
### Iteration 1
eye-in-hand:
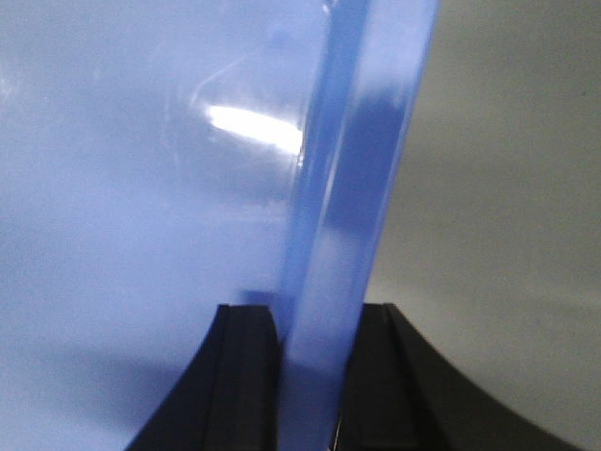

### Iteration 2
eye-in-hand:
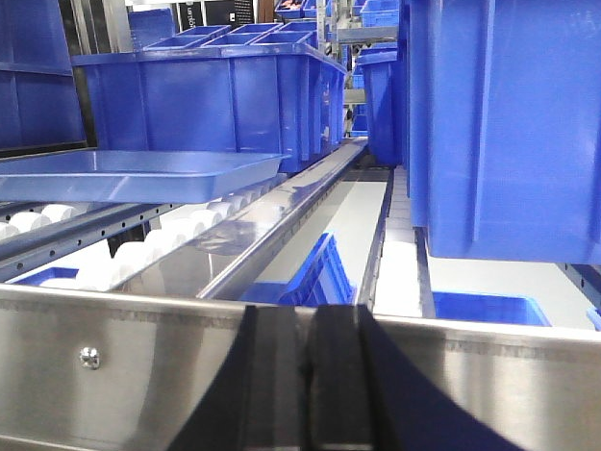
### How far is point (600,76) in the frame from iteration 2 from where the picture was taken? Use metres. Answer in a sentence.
The estimated depth of point (600,76) in the frame from iteration 2 from the camera is 0.248 metres.

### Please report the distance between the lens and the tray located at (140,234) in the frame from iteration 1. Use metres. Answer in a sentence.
Seen from the camera, the tray located at (140,234) in the frame from iteration 1 lies at a depth of 0.143 metres.

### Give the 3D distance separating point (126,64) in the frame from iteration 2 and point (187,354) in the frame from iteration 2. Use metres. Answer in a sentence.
The Euclidean distance from point (126,64) in the frame from iteration 2 to point (187,354) in the frame from iteration 2 measures 0.581 metres.

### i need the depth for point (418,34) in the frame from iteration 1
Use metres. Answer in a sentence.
The scene depth at point (418,34) in the frame from iteration 1 is 0.090 metres.

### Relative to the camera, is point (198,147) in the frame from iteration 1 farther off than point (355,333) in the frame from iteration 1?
yep

